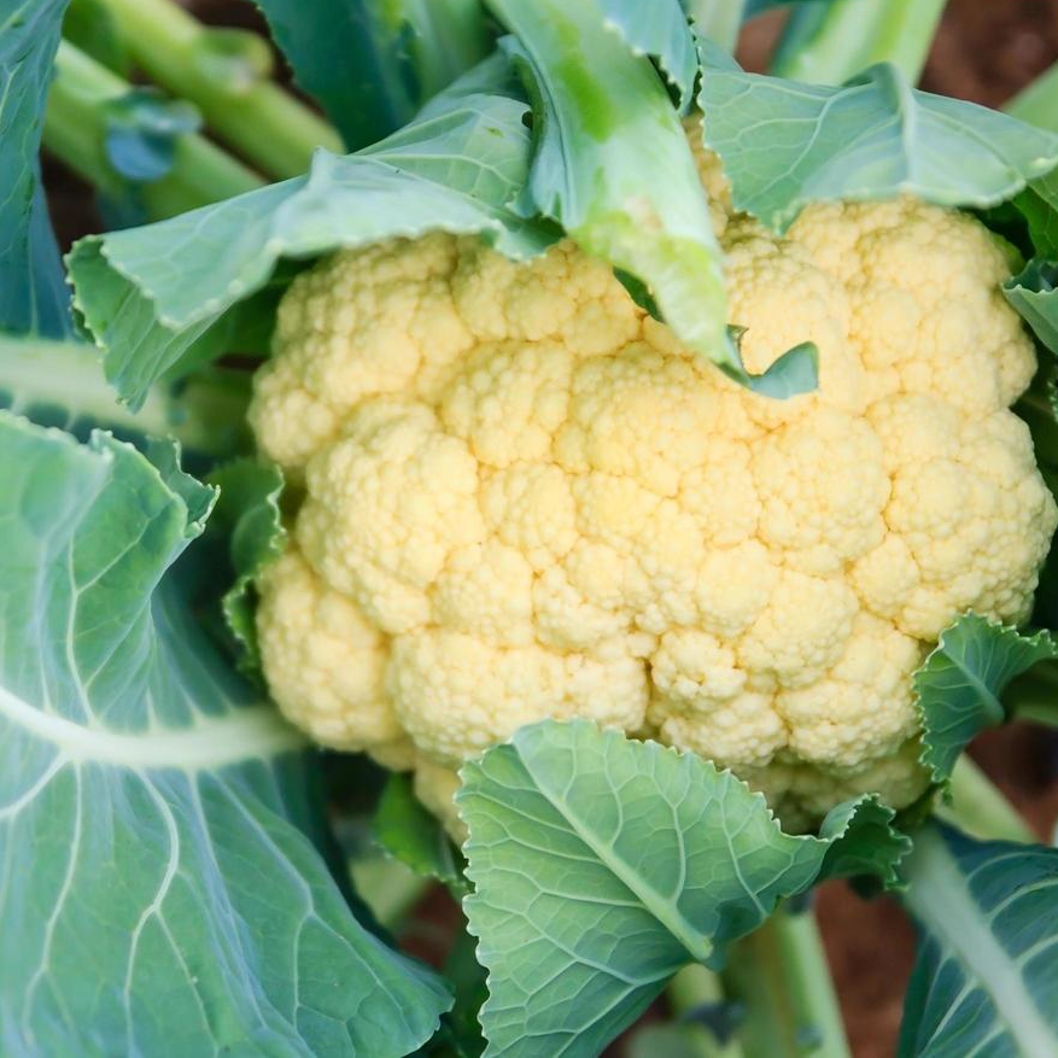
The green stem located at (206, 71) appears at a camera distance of 61.4 centimetres.
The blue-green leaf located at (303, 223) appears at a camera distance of 41.4 centimetres.
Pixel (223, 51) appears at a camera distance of 61.5 centimetres.
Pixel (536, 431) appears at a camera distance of 48.2 centimetres.
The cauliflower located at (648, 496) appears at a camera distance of 46.9 centimetres.
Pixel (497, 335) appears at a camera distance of 49.2 centimetres.
